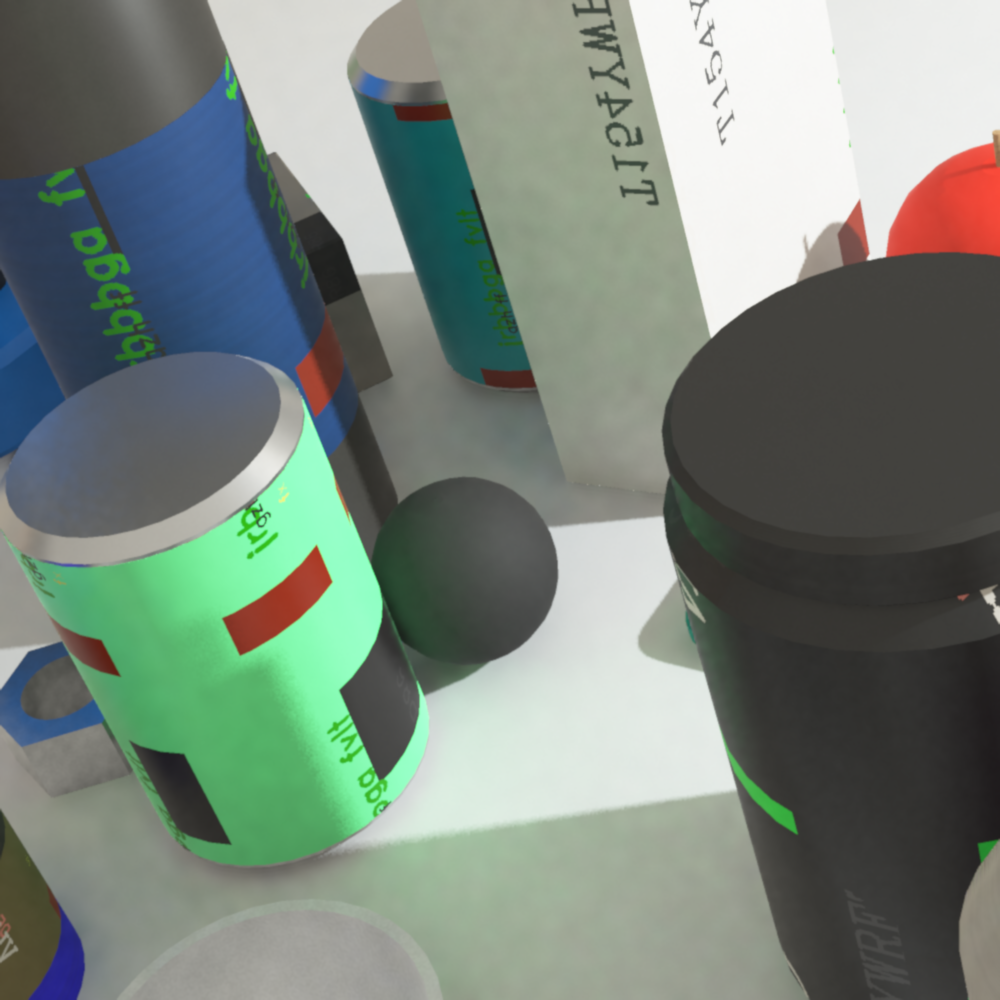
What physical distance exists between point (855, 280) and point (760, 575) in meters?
0.069

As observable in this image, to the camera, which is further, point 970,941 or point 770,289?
point 770,289

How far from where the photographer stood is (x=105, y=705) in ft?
1.546

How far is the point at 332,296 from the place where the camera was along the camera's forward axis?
2.047ft

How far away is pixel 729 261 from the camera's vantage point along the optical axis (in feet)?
1.709

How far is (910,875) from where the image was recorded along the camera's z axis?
0.360 metres

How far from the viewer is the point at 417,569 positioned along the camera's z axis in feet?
1.651

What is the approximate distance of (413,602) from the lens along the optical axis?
50.5 centimetres

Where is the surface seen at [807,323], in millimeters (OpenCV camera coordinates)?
(56, -32, 364)

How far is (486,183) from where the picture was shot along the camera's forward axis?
0.517 metres

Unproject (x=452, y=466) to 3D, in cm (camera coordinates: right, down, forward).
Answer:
(-1.4, -1.0, 60.3)

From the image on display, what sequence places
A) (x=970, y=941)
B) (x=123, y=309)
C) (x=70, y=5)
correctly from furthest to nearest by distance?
(x=123, y=309)
(x=70, y=5)
(x=970, y=941)

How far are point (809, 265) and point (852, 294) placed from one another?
0.203 metres

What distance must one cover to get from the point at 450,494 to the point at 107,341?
0.314ft

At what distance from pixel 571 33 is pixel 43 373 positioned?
0.879 feet

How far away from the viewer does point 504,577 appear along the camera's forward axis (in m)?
0.503

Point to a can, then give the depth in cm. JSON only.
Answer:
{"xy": [219, 605], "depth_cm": 44.0}

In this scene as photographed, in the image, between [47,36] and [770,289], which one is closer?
[47,36]
